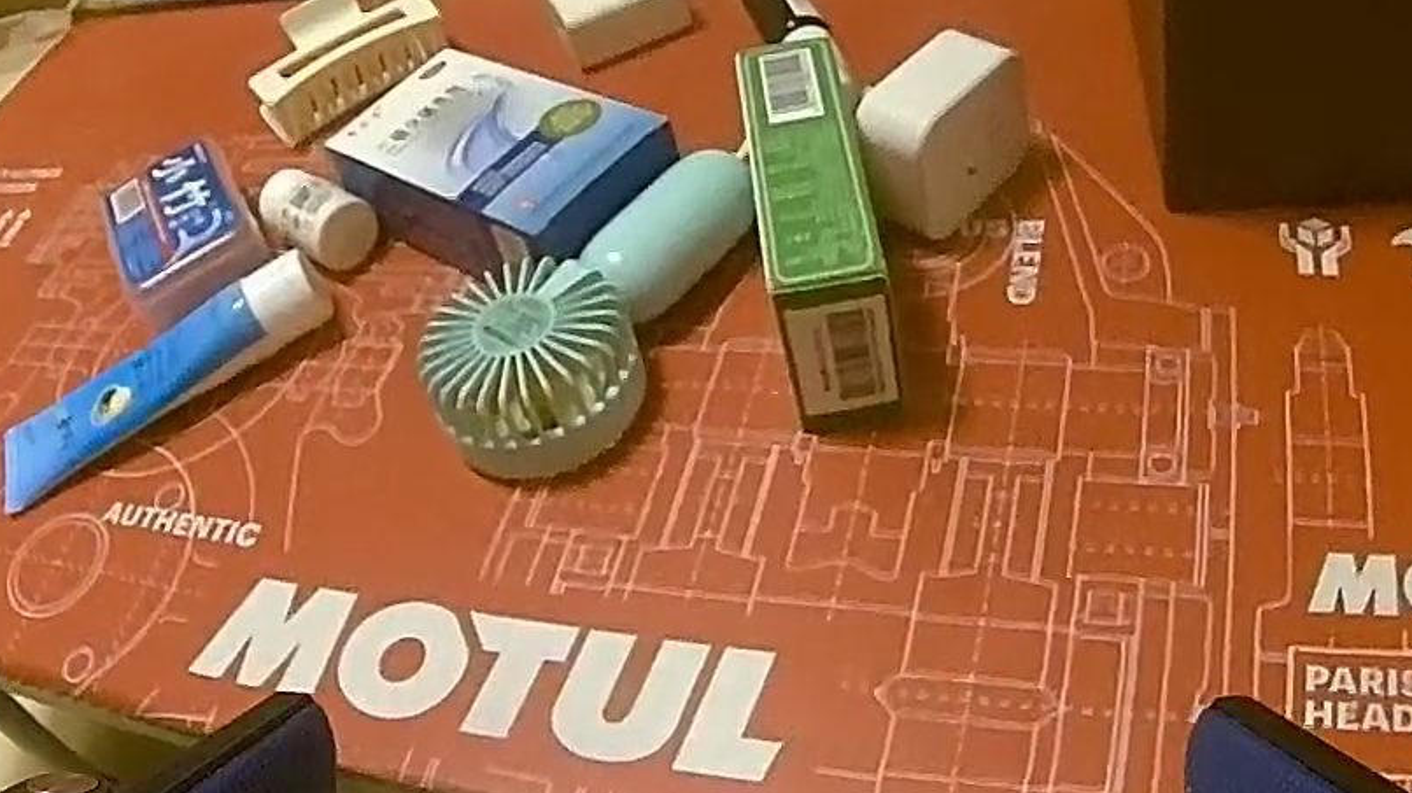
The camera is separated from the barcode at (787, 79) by 390 mm.
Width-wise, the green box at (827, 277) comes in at 31 mm.
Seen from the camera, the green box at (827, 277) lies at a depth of 329 mm.
